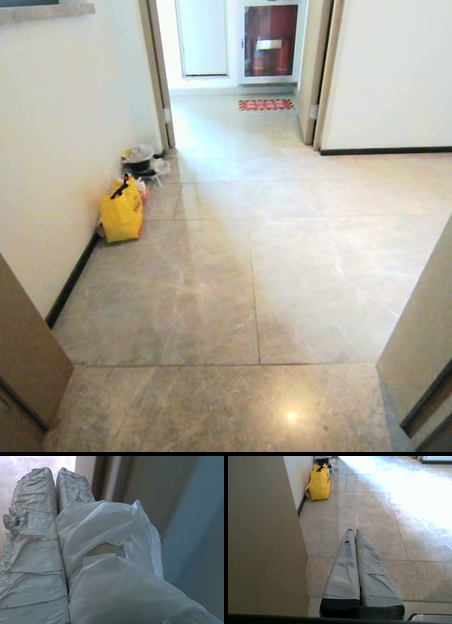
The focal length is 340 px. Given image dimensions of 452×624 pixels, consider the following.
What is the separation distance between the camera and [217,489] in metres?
0.487

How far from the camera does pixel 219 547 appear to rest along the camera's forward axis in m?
0.524

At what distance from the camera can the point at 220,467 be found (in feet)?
1.484

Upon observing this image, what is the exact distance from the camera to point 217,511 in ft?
1.701

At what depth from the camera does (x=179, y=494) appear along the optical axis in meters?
0.471

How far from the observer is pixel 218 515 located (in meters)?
0.517

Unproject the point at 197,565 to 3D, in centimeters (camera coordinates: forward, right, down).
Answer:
(59.0, 12.7, 3.7)

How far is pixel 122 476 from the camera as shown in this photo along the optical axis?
440 millimetres

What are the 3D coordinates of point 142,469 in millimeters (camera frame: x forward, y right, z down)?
(421, 34, -84)

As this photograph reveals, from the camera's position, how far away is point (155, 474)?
0.431m

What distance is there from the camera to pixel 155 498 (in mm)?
467
